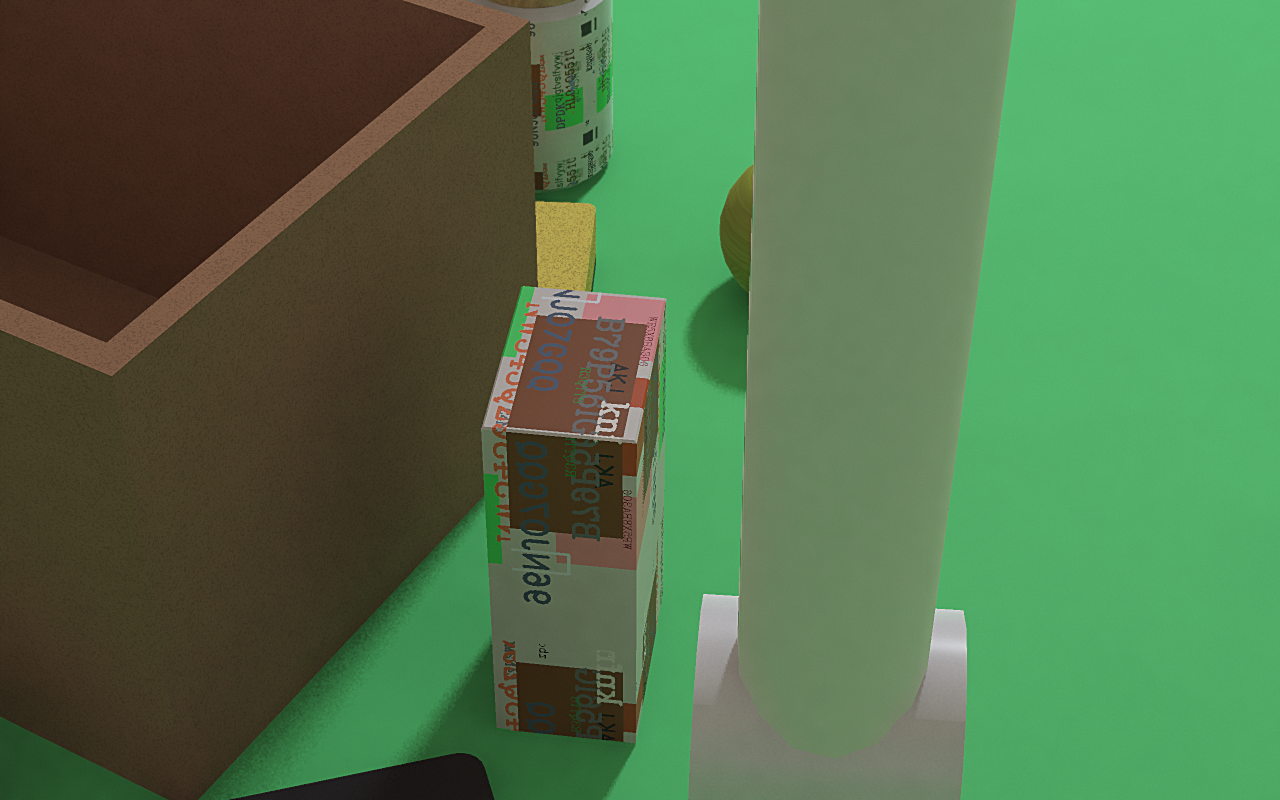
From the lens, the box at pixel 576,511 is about 90.4 centimeters away.
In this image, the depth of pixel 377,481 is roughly 100.2 centimeters.
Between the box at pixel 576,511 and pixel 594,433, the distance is 3.7 centimeters.
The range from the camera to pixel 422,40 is 100.4 centimeters.
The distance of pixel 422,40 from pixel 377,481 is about 18.2 centimeters.
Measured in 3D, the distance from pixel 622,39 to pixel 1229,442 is 44.5 centimeters.
